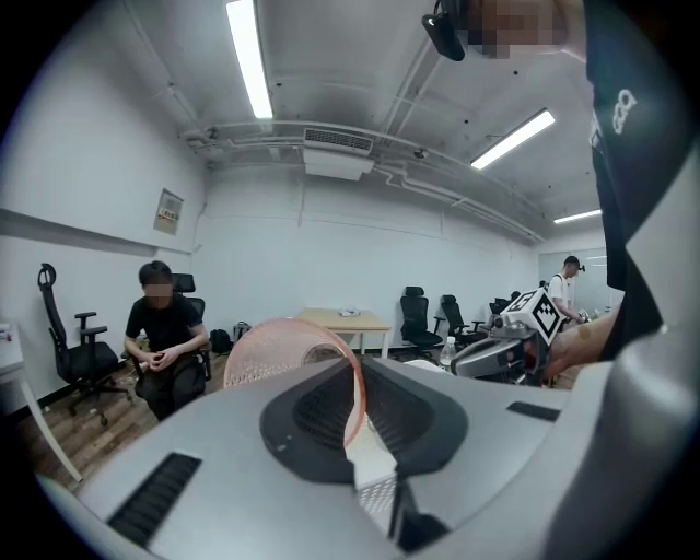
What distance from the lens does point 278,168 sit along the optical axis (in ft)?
7.81

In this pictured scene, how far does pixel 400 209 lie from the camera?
278.4 centimetres

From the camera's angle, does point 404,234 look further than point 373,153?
Yes

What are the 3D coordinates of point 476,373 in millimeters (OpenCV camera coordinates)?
(177, 136, 184)

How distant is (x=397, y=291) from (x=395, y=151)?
2.28 metres

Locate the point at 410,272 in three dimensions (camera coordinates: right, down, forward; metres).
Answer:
(1.008, -0.107, 2.782)

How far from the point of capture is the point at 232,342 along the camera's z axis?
215.4 cm

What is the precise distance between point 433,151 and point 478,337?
117.73 inches

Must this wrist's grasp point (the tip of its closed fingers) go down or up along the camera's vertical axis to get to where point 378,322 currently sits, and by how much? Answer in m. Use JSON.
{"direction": "down", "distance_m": 0.459}

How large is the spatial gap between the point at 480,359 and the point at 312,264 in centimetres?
248.3

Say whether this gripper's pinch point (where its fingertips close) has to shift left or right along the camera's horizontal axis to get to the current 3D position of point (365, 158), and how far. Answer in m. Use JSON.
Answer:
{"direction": "right", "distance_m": 0.171}

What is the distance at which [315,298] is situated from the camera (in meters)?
2.51

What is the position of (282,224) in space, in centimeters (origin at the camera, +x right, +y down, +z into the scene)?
(-111.3, -86.2, 242.1)

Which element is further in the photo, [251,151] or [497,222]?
[497,222]

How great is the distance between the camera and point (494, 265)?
3.16 meters

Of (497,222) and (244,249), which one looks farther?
(497,222)

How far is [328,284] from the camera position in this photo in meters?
2.54

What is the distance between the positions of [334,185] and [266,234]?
1394mm

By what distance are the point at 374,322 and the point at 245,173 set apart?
10.429 feet

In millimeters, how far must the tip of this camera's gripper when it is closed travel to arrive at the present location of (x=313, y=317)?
1863

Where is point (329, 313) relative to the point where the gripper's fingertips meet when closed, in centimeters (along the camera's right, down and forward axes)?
(-32.2, 41.3, 207.5)

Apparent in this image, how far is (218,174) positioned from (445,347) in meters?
3.86

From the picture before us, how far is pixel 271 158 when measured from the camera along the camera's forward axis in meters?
2.23

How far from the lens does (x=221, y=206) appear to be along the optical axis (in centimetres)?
219.3

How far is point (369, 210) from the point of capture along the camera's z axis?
2.68m
